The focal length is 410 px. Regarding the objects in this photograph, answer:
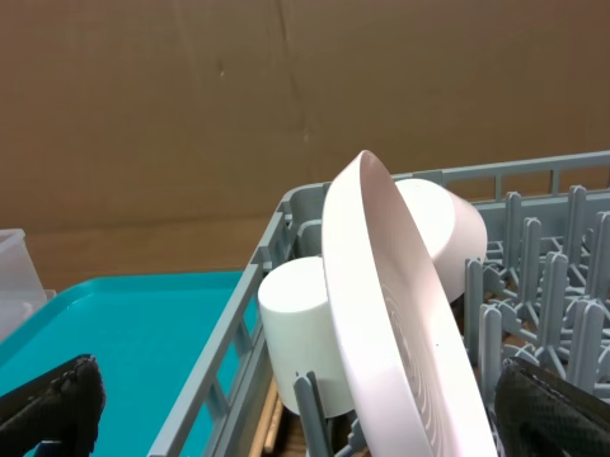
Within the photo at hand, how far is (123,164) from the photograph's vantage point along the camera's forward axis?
2.297ft

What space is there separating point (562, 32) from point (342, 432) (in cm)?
50.7

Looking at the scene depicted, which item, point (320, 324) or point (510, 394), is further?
point (320, 324)

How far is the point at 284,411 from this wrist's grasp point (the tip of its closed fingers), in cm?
22.1

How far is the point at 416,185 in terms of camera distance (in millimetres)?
351

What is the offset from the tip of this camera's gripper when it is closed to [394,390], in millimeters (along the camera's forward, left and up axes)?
(11, -25, -7)

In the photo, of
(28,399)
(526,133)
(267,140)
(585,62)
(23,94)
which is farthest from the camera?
(23,94)

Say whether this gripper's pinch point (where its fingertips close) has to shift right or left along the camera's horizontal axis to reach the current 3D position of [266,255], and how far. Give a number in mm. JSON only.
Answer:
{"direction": "left", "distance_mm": 31}

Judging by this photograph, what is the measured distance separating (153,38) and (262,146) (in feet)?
0.715

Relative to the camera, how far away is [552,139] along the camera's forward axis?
1.787 feet

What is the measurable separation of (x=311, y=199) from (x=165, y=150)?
1.079 feet

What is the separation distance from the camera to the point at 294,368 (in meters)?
0.253

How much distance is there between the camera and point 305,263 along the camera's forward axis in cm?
27.8

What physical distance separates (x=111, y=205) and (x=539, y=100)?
2.306 ft

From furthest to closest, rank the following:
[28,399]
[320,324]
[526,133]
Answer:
[526,133] > [320,324] > [28,399]

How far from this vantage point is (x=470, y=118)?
1.814 feet

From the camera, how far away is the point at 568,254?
0.393 m

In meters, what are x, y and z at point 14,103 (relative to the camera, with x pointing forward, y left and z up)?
(0.695, 0.502, 0.216)

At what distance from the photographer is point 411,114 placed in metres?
0.567

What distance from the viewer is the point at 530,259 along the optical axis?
0.348 meters

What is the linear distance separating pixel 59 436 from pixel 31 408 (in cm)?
1.3

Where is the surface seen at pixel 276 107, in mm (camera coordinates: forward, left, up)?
(598, 42, 176)

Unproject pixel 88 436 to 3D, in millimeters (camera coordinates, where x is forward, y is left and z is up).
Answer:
(88, 47, -45)

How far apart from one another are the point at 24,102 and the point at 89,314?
0.434 m

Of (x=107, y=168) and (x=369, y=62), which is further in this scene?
(x=107, y=168)

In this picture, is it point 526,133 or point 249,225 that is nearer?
point 526,133

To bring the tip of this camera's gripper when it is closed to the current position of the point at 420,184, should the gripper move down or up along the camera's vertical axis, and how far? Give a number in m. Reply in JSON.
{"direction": "up", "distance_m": 0.072}
